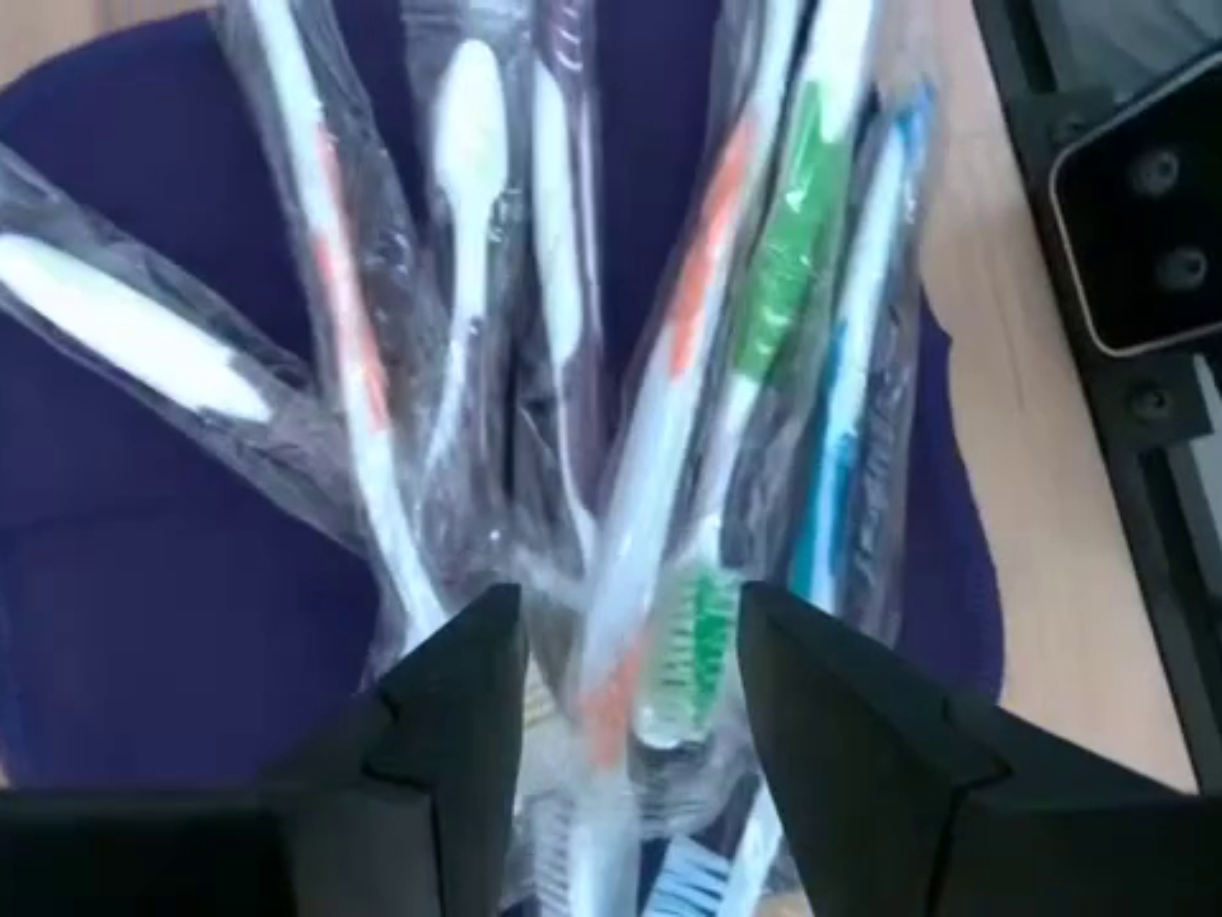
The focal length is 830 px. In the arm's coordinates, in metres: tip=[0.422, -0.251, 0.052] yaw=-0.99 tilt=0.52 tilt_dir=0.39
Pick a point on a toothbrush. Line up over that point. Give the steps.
Toothbrush: at (698, 607)
Going straight down, the gripper lands at: (597, 609)
Error right in the picture ≈ 0.016 m
Error up in the picture ≈ 0.000 m
Picture right, in the arm's axes = (cos(yaw), sin(yaw)) = (cos(-0.99), sin(-0.99)) = (0.549, -0.836)
Picture up, in the arm's axes = (-sin(yaw), cos(yaw)) = (0.836, 0.549)
Move = error right × picture right + error up × picture up = 0.016 × (0.549, -0.836) + 0.000 × (0.836, 0.549) = (0.009, -0.013) m
New position = tip + move = (0.422, -0.251) + (0.009, -0.013) = (0.431, -0.264) m
Distance to move = √(0.009² + (-0.013)²) = 0.016 m
Lined up already (within 0.02 m)? 0.016 < 0.02, so yes
